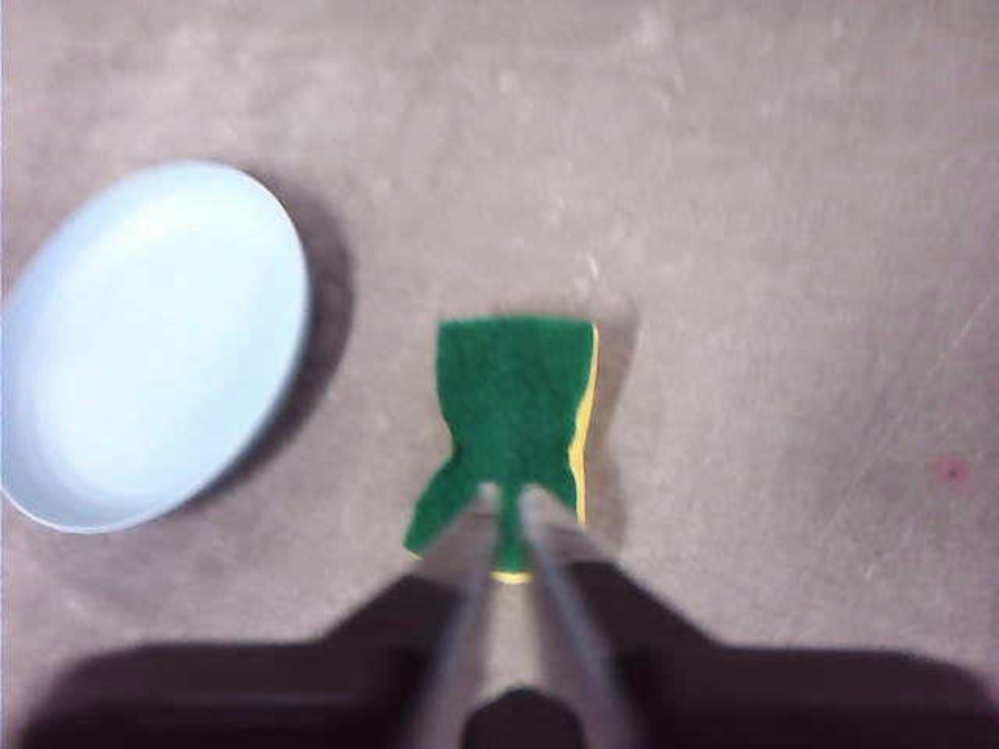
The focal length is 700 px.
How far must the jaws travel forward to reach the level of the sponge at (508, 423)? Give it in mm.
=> ~133 mm
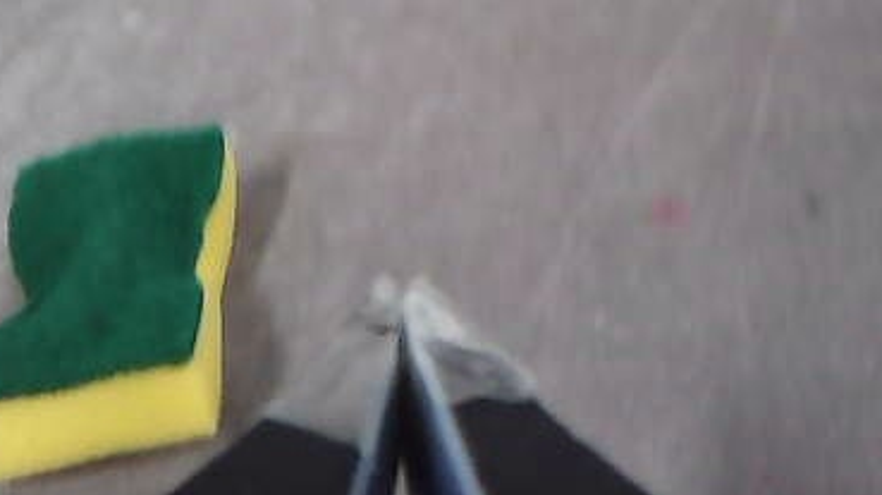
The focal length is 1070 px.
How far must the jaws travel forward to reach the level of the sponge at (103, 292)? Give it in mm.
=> ~130 mm
